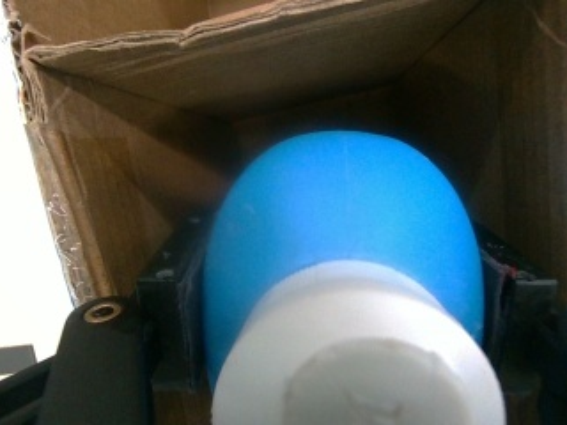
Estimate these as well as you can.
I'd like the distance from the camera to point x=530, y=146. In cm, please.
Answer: I'd say 8.0 cm.
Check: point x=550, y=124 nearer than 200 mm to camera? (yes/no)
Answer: Yes.
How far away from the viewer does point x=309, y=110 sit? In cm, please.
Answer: 21.5 cm or so.
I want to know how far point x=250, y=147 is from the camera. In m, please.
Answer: Looks like 0.222 m.
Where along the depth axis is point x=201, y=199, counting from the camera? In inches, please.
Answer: The camera is 5.7 in from point x=201, y=199.
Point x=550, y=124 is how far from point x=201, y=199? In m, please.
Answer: It comes to 0.111 m.
